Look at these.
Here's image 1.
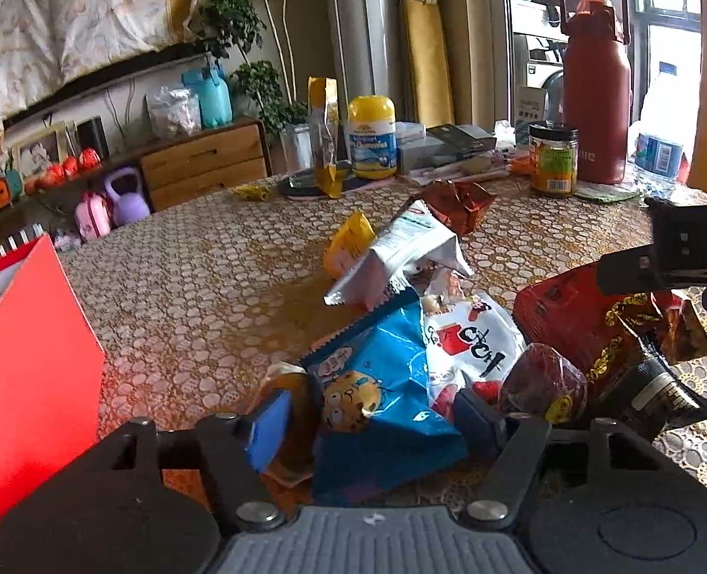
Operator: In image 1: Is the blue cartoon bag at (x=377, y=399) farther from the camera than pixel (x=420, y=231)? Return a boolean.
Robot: false
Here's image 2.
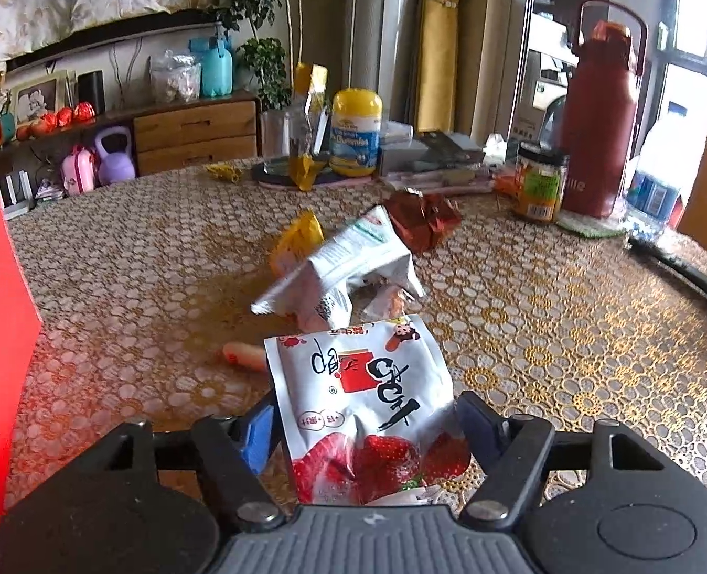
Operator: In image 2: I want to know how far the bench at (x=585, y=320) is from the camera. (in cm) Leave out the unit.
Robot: 26.1
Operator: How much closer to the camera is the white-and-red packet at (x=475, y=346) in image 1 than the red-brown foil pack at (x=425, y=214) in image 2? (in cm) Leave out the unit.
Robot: 11.2
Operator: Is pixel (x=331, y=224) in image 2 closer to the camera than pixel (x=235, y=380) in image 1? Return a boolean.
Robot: false
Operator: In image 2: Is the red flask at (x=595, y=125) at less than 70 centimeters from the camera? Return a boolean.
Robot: true
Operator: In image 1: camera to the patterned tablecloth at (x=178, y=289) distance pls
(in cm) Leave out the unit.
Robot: 33.2
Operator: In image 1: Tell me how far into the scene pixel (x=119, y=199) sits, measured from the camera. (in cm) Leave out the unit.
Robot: 137.7
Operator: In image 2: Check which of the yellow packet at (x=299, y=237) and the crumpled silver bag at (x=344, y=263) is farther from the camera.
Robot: yellow packet
